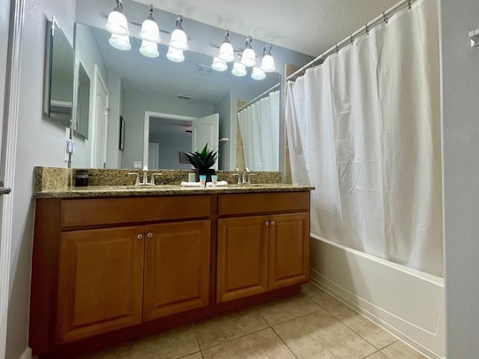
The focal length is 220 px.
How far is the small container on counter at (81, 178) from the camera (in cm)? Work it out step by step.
Endpoints: (81, 169), (81, 186)
Physical size: about 11.6 cm
Size in pixels = 186 - 169 = 17 px
Distance = focal length * physical size / size in pixels = 220 * 11.6 / 17 = 150.1 cm
